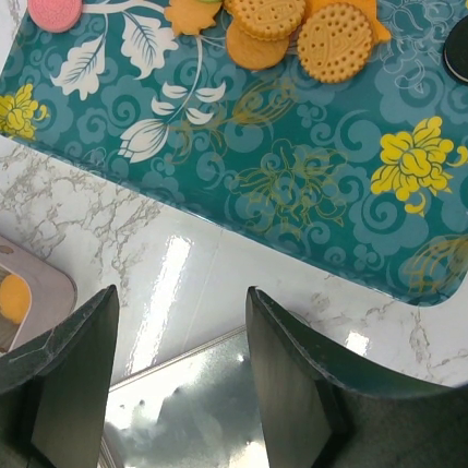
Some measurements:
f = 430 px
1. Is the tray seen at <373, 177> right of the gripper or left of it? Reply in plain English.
Right, I think.
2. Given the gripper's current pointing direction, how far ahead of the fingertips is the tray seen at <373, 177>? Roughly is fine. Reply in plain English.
Estimated 13 cm.
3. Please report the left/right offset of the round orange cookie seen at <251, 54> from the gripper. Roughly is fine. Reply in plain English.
5 cm to the right, roughly.
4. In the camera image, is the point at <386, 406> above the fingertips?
No.
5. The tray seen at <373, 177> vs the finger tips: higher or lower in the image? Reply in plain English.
The tray seen at <373, 177> is higher in the image.
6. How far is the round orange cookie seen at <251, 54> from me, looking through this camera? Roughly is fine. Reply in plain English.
29 cm or so.
